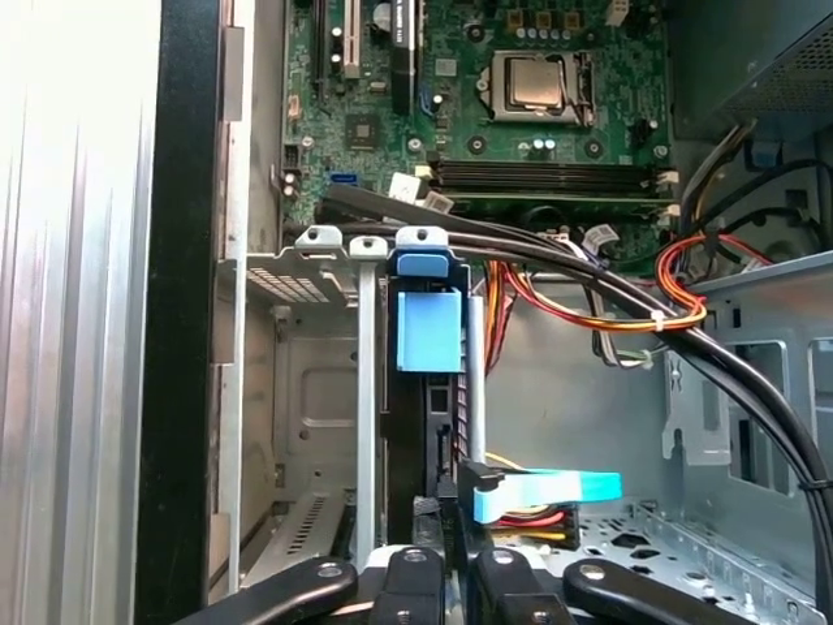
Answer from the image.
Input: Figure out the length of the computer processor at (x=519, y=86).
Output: around 73 millimetres
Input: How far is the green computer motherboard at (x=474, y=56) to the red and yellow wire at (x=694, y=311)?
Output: around 208 millimetres
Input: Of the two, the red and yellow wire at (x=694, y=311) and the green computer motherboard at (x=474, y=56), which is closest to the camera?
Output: the red and yellow wire
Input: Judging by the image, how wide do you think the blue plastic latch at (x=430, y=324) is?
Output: around 21 millimetres
